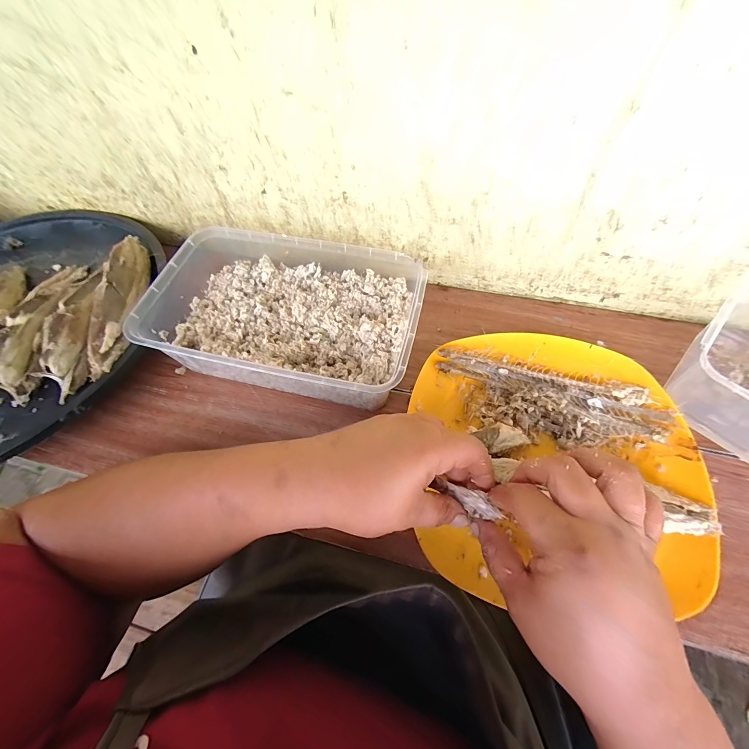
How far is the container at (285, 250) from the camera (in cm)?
35.1
